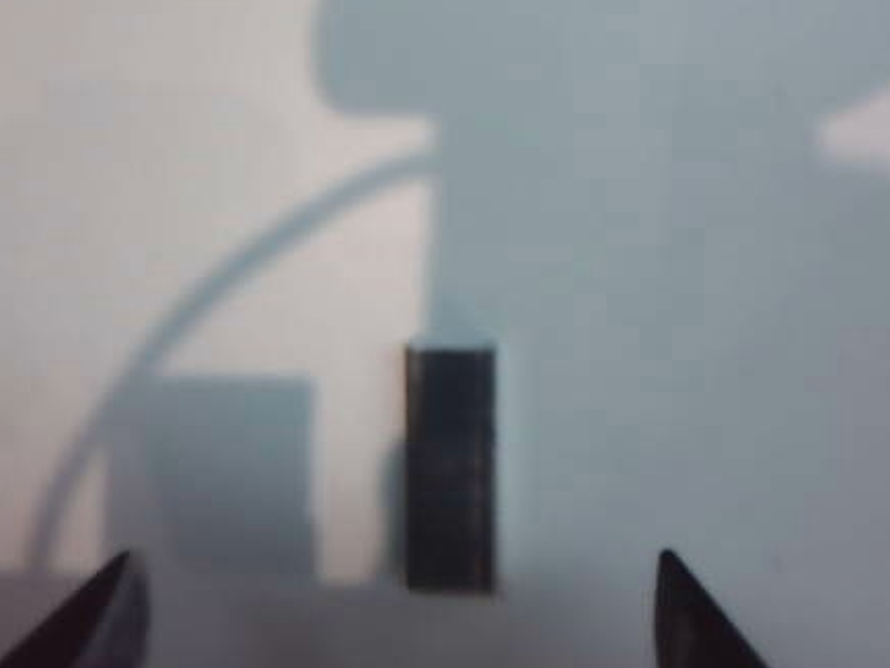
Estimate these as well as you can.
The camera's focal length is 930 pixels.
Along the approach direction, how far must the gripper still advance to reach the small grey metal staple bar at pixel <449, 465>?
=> 3.1cm
